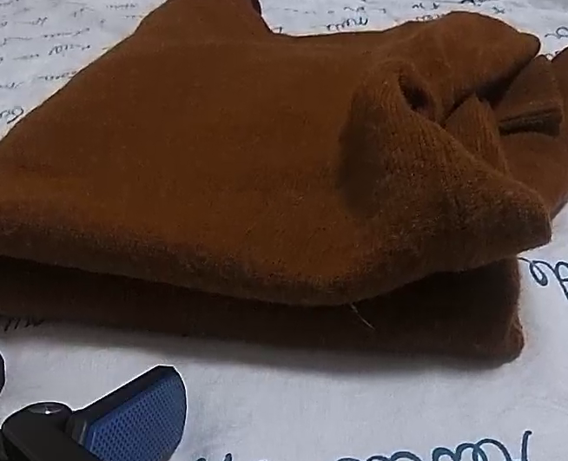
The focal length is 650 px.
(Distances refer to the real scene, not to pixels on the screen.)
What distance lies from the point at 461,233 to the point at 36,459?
9.8 cm

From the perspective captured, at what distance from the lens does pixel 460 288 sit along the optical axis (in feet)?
0.502

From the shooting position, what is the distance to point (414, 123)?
15.5cm

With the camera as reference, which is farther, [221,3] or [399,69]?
[221,3]

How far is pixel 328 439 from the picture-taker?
0.139 meters

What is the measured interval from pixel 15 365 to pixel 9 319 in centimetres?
2.3

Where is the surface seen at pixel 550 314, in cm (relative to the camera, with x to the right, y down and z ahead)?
(7.1, 2.3, 16.3)

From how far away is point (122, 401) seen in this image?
0.370ft

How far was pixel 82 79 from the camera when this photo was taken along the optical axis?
0.271 metres

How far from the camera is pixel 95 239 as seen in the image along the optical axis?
0.556 ft

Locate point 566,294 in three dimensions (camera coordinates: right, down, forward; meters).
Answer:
(0.079, 0.018, 0.170)

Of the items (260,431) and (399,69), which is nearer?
(260,431)

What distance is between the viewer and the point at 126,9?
1.937 feet

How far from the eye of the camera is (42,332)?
0.607 feet

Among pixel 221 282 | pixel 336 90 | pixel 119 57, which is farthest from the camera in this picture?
pixel 119 57

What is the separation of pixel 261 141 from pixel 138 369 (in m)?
0.089

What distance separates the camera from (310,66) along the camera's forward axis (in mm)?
274

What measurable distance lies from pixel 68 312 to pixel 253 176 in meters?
0.069

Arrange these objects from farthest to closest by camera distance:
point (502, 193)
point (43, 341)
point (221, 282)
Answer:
point (43, 341), point (221, 282), point (502, 193)

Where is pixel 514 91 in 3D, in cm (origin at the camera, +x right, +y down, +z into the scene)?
(8.9, -5.5, 23.9)

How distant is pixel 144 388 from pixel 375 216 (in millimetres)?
66

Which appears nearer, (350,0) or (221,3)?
(221,3)
